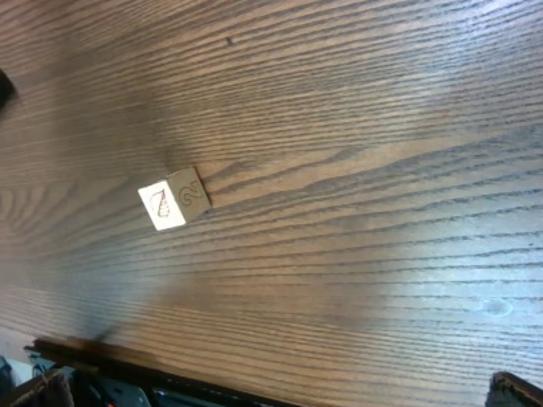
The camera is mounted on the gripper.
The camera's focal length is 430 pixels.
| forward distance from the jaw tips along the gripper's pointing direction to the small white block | 7.2 inches |
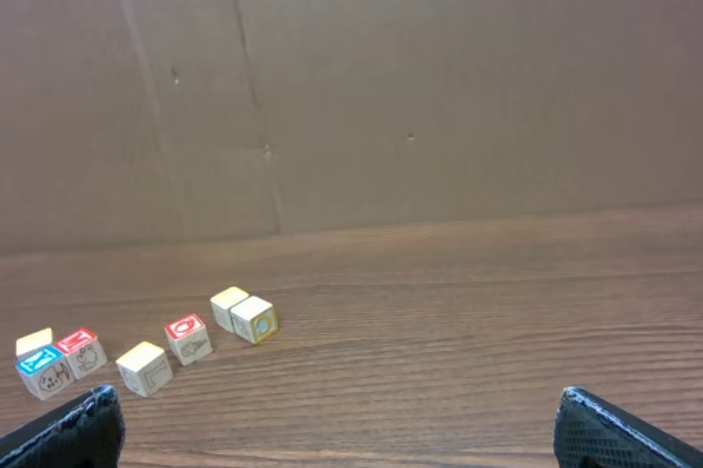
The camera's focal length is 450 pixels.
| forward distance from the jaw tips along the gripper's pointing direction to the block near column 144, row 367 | 8.7 inches |
